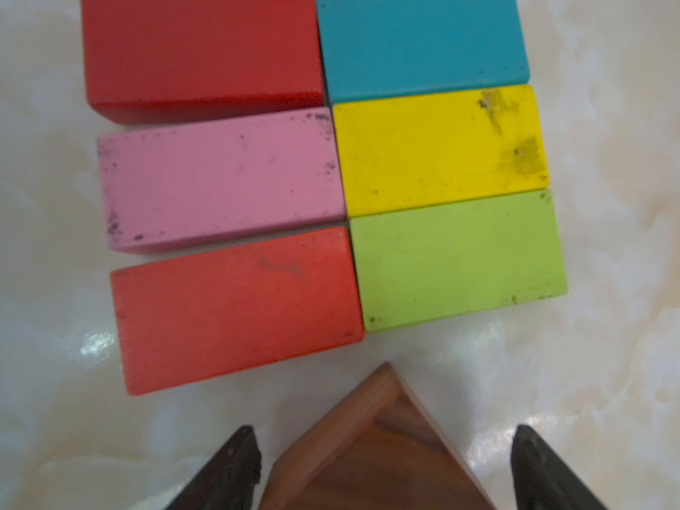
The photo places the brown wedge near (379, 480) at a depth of 8.3 cm.
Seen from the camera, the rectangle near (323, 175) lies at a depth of 9.7 cm.
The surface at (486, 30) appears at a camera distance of 9.9 cm.
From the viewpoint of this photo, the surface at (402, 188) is 9.7 cm away.
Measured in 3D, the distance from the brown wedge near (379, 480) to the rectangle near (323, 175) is 7.0 cm.
